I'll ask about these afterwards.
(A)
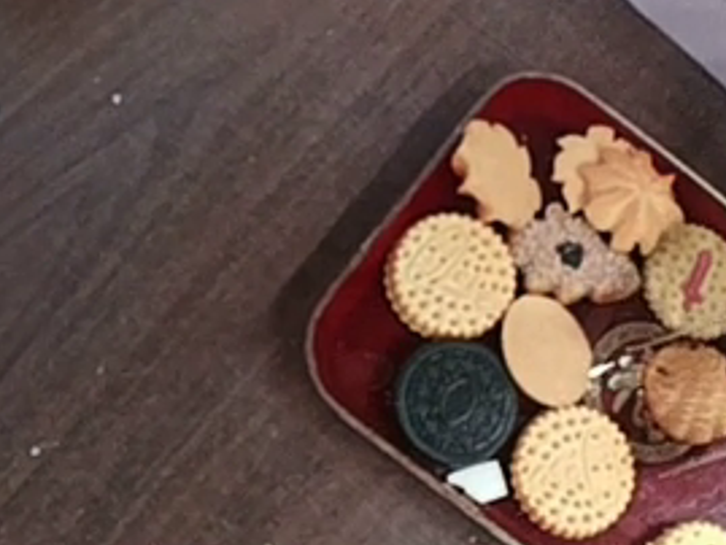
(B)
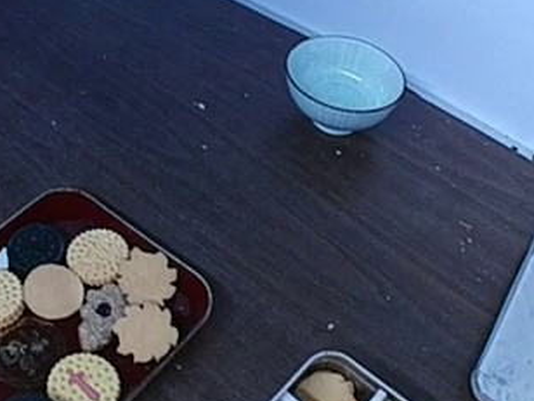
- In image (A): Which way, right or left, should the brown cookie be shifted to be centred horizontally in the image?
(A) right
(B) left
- (B)
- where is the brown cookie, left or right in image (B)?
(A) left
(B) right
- (A)
